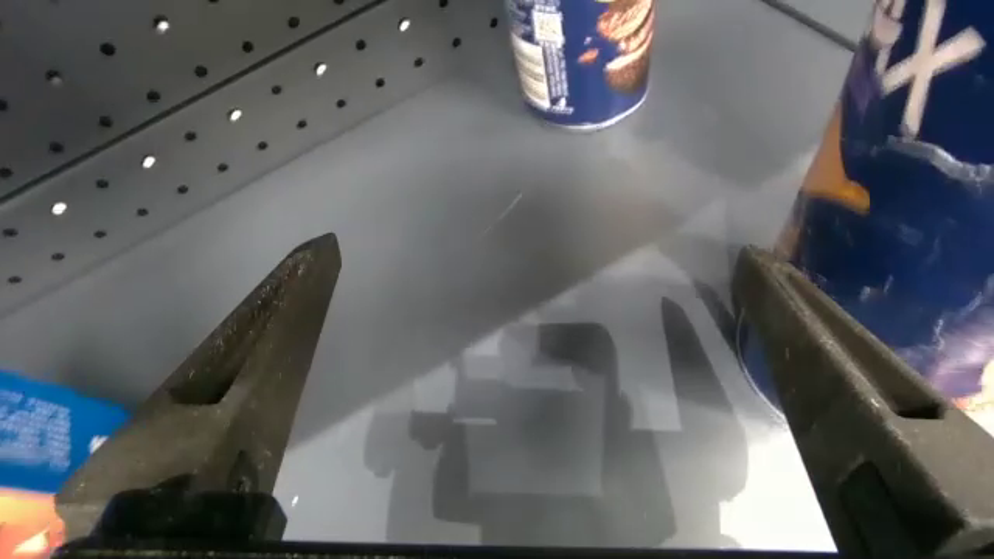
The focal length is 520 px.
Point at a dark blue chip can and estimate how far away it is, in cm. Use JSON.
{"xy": [581, 39], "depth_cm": 21.8}
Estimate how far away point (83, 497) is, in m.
0.065
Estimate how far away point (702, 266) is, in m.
0.216
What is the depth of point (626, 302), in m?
0.214
